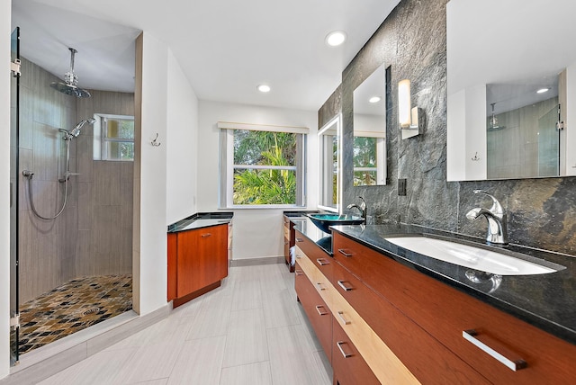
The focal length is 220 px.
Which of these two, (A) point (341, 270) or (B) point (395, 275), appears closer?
(B) point (395, 275)

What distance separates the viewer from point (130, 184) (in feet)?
9.53

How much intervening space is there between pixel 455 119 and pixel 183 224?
2529 millimetres

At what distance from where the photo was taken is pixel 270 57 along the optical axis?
2.28 metres

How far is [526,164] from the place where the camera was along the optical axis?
90 cm

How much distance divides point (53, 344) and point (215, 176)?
2.36 m

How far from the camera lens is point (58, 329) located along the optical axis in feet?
5.61

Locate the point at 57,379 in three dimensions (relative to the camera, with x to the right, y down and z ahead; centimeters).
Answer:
(-144, 116, 138)

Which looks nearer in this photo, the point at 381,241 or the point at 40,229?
the point at 381,241

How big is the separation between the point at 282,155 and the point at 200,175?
4.45 ft

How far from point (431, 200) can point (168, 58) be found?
2528 millimetres

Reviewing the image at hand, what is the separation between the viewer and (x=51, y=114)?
8.00ft

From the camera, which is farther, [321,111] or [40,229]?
[321,111]

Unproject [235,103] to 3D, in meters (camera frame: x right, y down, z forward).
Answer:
(-0.83, -1.39, 3.49)

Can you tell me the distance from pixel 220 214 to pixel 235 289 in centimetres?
114

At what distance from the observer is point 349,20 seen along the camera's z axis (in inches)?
70.1

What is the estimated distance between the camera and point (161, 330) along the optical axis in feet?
6.15

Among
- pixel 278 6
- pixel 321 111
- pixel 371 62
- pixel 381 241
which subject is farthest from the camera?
pixel 321 111

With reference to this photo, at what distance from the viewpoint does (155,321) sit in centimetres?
198

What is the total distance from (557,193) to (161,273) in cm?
259

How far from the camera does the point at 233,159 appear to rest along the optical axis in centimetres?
356

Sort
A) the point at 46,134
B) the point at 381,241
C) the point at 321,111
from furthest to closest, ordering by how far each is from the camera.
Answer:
the point at 321,111 > the point at 46,134 > the point at 381,241

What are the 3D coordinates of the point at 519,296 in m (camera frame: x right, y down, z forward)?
(0.48, 0.21, 0.46)
